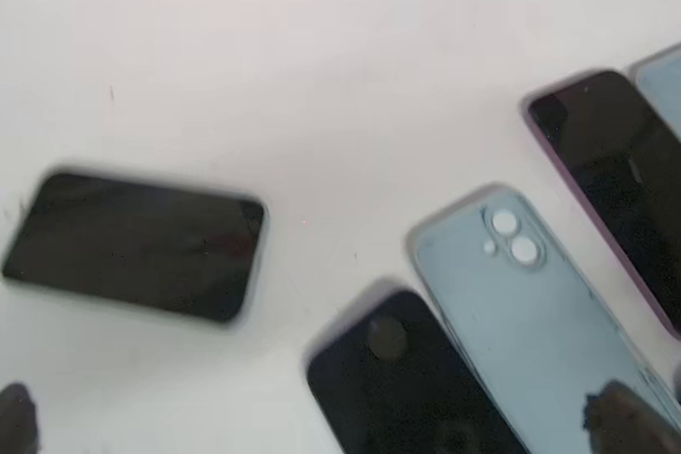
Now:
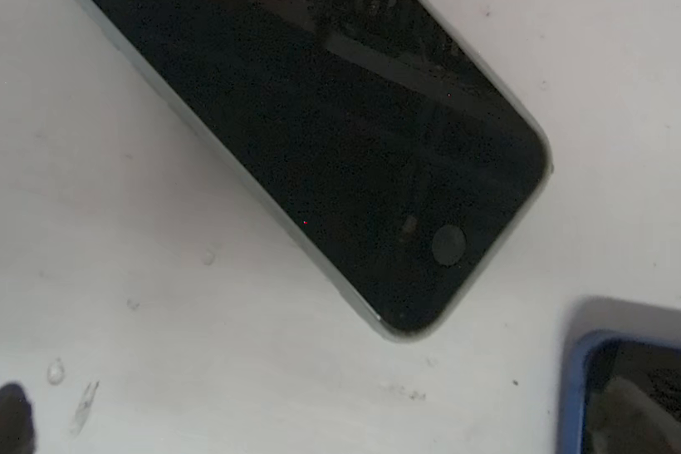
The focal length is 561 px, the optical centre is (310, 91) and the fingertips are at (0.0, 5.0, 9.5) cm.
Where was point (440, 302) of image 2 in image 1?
[236, 303]
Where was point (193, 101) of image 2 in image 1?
[94, 294]
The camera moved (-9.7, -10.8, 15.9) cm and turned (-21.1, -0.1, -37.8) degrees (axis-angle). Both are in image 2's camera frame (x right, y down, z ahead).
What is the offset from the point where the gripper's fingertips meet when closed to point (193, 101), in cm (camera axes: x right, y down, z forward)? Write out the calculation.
Same point in image 1: (94, 294)
Lens distortion: small, but non-square pixels can throw off triangulation
Depth ≈ 15.0 cm
Right of the camera = (x - centre x) * depth / focal length = (193 - 310) * 15.0 / 561 = -3.1 cm
Down from the camera = (y - centre y) * depth / focal length = (101 - 91) * 15.0 / 561 = 0.3 cm
From the fingertips = (right, down, depth) - fingertips = (-3.1, 0.3, 15.0) - (0.0, 5.0, 9.5) = (-3.1, -4.7, 5.5) cm
Would the fingertips close on that exact spot? no
